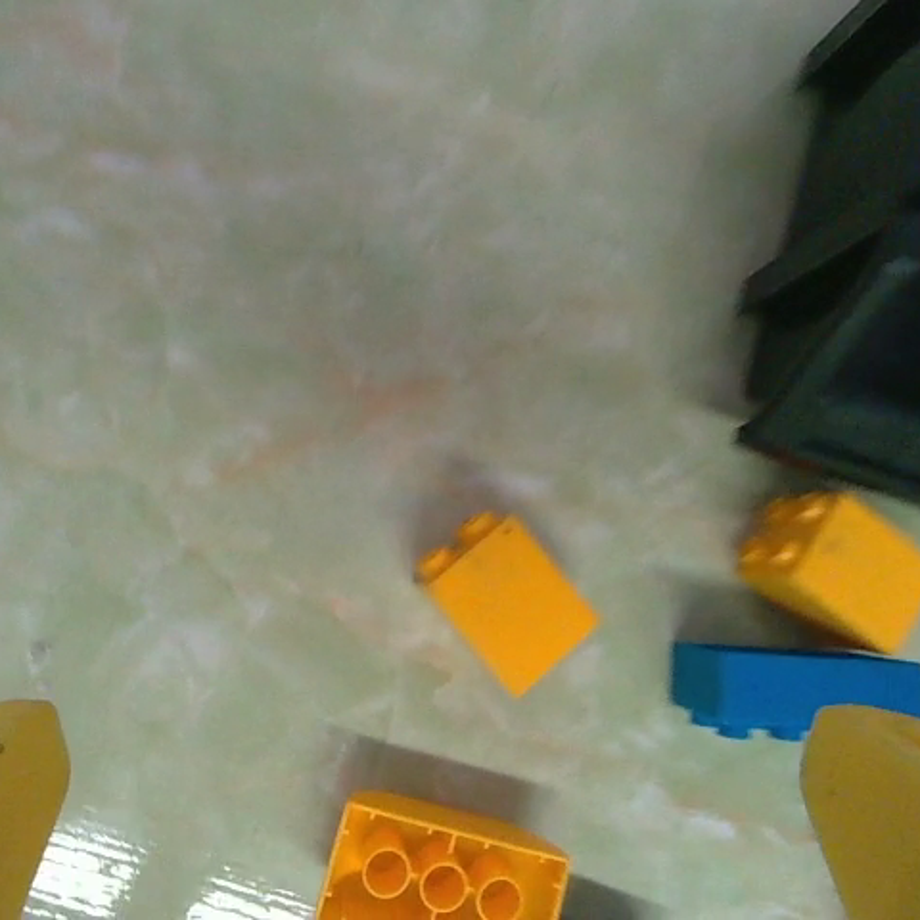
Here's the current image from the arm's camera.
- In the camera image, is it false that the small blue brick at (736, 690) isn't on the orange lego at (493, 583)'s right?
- Yes.
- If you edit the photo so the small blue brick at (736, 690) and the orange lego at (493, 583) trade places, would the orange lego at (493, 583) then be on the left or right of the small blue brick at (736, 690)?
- Right.
